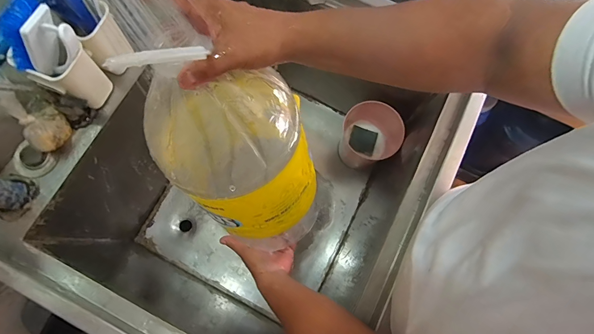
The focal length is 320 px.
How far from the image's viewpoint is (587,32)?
0.24 metres

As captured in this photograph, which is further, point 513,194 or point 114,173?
point 114,173

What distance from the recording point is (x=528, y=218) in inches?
10.88

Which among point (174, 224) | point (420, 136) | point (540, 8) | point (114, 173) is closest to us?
point (540, 8)

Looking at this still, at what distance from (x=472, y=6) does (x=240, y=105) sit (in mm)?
240

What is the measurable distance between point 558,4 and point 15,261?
2.504 feet

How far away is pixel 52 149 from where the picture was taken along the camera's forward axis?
1.691ft

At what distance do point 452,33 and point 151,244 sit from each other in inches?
34.85

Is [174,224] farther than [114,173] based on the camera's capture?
Yes

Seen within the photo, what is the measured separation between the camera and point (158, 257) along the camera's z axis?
0.89m

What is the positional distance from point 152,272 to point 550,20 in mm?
917

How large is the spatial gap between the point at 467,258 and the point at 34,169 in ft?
2.15

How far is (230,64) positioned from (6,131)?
1.604 feet

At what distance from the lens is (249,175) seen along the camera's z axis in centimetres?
35.7

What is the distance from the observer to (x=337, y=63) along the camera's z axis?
333 mm

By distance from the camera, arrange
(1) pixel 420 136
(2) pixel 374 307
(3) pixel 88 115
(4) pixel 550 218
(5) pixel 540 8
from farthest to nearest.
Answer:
(1) pixel 420 136 > (3) pixel 88 115 > (2) pixel 374 307 > (5) pixel 540 8 > (4) pixel 550 218

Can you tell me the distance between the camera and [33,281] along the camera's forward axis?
1.530 ft

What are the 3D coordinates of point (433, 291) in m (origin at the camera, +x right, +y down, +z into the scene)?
(0.149, 0.136, 0.350)

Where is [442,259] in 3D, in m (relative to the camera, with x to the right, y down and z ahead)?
(0.167, 0.107, 0.369)

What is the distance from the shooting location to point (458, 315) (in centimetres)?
27.9

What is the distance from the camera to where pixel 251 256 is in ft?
1.89

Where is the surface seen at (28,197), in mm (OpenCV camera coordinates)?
(-442, 50, 516)

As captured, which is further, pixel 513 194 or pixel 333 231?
pixel 333 231
